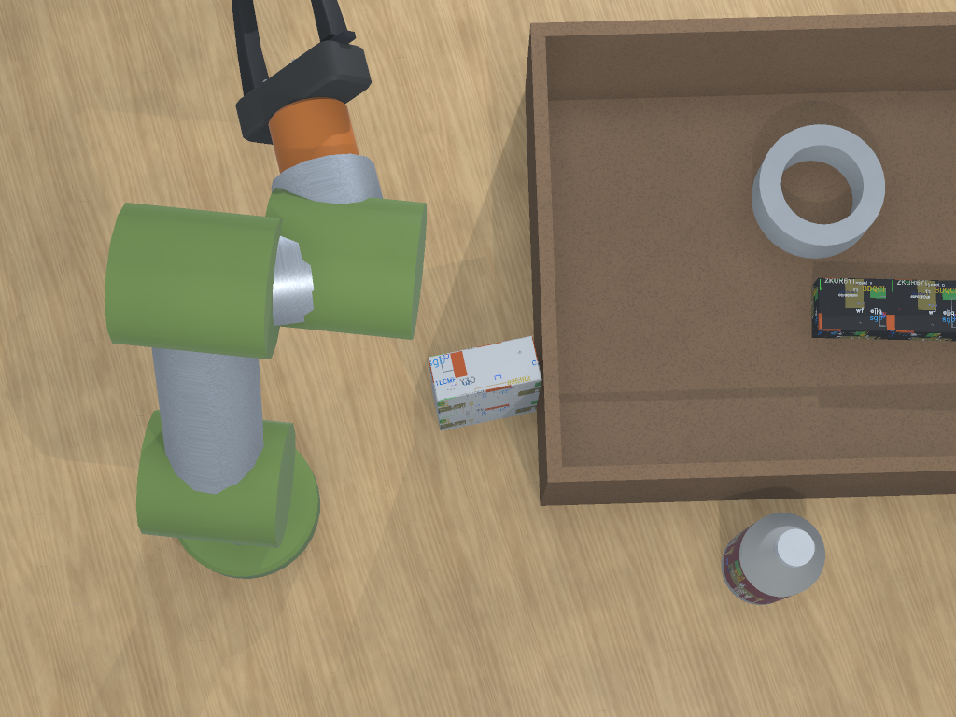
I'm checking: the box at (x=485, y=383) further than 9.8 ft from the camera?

No

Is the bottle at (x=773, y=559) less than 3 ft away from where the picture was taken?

No

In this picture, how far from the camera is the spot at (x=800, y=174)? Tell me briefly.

Somewhere near 5.6 ft.

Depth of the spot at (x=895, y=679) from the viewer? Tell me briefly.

Roughly 5.3 ft from the viewpoint.

